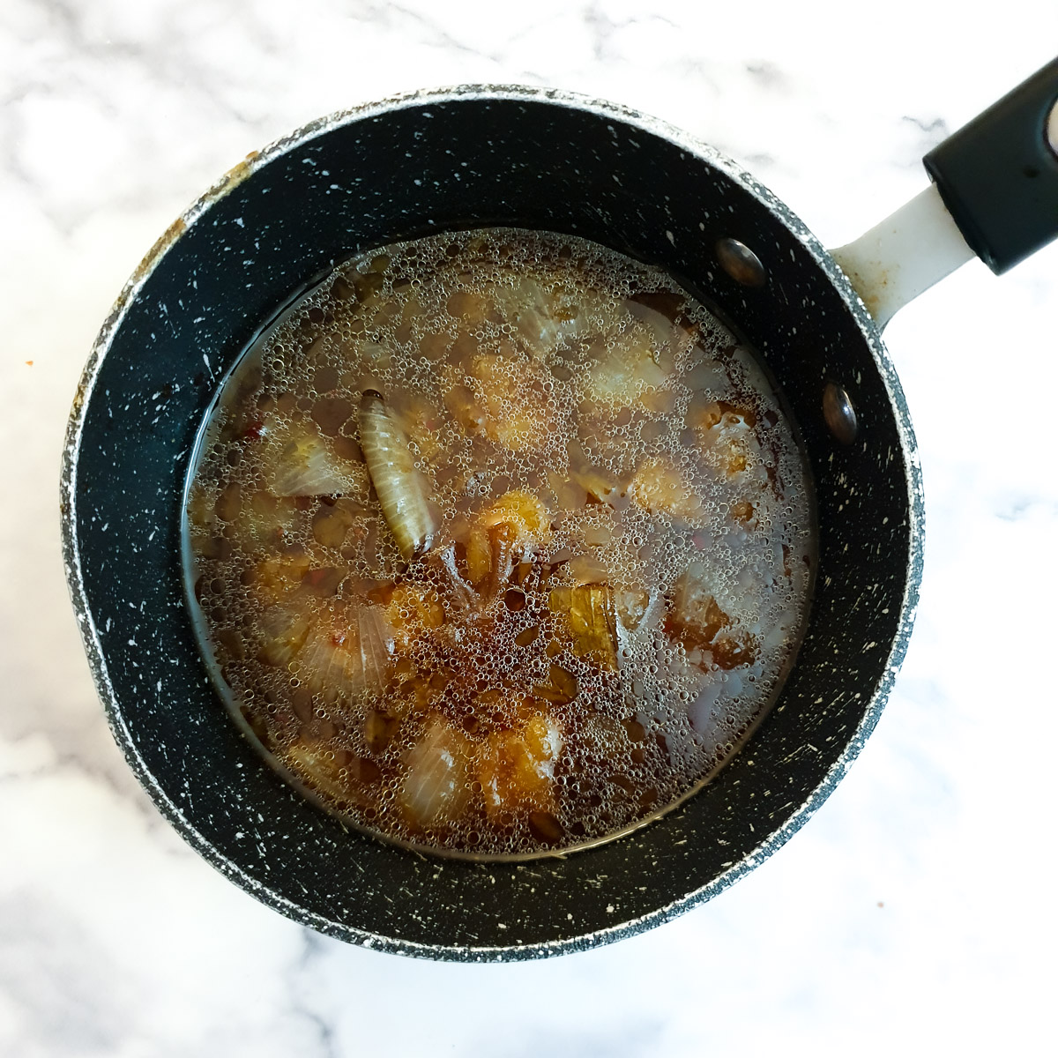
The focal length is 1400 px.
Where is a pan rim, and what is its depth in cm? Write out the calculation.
Location: (99, 650)
Endpoints: (466, 961), (504, 85)
Span in the image = sqrt((504 - 466)^2 + (961 - 85)^2) = 877 px
Actual span: about 16.1 cm
Depth = focal length * actual span / span in the image = 1400 * 16.1 / 877 = 25.7 cm
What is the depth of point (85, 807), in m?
0.299
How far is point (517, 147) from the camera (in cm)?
28.2
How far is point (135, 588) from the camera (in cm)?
28.6
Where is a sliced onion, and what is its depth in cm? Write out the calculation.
Location: (435, 777)
Endpoints: (424, 825), (448, 726)
Span in the image = sqrt((448 - 424)^2 + (825 - 726)^2) = 102 px
Actual span: about 2.1 cm
Depth = focal length * actual span / span in the image = 1400 * 2.1 / 102 = 28.8 cm
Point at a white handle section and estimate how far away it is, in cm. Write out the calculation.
Location: (904, 255)
Endpoints: (857, 293), (950, 216)
Span in the image = sqrt((950 - 857)^2 + (293 - 216)^2) = 121 px
Actual span: about 2.2 cm
Depth = focal length * actual span / span in the image = 1400 * 2.2 / 121 = 25.5 cm
